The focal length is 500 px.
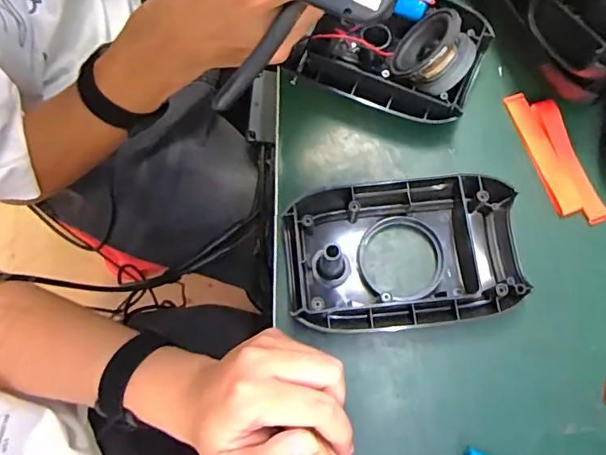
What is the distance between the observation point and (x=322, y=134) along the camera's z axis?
0.392 meters

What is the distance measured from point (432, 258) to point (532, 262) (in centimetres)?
7.0

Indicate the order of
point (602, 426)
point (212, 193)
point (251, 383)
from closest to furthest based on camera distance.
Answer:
point (251, 383), point (602, 426), point (212, 193)

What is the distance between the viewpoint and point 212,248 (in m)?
0.540

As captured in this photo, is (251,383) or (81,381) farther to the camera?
(81,381)

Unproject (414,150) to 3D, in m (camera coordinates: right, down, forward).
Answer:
(0.086, -0.060, 0.383)

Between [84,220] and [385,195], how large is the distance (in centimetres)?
37.5

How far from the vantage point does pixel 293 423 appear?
10.81 inches

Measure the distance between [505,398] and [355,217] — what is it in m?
0.159

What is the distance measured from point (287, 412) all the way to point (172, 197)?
32.7 cm

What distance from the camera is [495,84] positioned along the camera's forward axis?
38.6 centimetres

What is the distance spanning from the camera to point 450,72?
1.111ft

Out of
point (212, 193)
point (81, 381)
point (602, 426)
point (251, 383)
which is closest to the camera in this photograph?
point (251, 383)

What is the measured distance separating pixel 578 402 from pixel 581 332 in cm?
4.6

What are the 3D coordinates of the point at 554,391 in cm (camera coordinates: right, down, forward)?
(16.9, 11.0, 33.2)

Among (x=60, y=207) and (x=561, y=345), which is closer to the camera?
(x=561, y=345)

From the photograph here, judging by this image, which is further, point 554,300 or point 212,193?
point 212,193

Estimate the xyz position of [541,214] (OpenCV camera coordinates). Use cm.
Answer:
(17.6, -1.0, 36.4)

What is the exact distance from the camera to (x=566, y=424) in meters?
0.327

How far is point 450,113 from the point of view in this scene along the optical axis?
0.352 metres

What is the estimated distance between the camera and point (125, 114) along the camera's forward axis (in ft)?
1.275

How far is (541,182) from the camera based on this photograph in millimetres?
369

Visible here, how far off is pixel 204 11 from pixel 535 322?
0.980 ft
